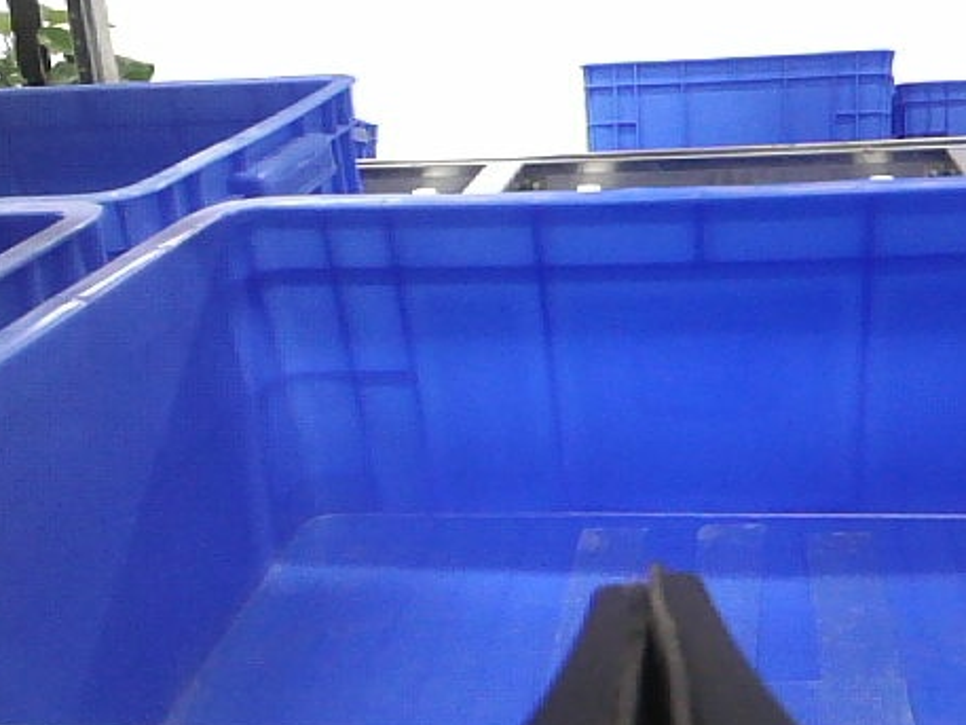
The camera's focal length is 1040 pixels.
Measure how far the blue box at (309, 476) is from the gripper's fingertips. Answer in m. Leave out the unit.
0.420
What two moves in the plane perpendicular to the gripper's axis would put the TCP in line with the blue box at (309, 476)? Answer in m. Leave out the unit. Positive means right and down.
-0.161, 0.153
